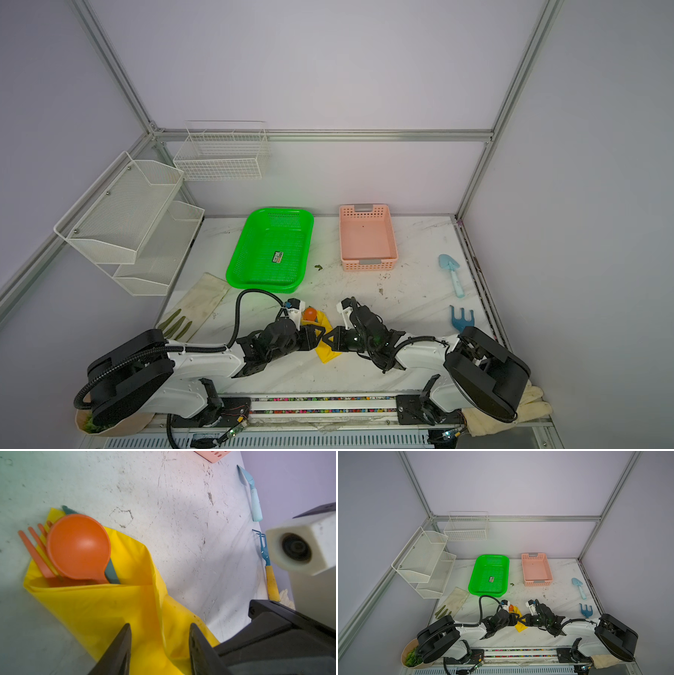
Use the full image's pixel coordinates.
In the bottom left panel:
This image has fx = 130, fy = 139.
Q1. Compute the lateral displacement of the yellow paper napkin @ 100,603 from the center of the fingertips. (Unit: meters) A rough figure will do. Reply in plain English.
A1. For the yellow paper napkin @ 100,603: 0.04 m left.

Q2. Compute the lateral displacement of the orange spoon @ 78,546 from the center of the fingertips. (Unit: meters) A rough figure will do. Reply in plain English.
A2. For the orange spoon @ 78,546: 0.06 m left.

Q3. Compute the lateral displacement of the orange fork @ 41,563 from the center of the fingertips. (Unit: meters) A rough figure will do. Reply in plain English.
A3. For the orange fork @ 41,563: 0.08 m left.

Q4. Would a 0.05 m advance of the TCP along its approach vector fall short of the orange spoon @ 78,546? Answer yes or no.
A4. no

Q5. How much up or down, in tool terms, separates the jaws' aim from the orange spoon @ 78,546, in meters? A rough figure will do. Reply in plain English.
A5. The orange spoon @ 78,546 is 0.05 m up.

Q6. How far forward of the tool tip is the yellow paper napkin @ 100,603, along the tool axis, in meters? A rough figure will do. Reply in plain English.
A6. The yellow paper napkin @ 100,603 is 0.01 m ahead.

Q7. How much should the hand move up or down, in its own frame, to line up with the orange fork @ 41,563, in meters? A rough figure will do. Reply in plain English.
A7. Nudge it 0.04 m up.

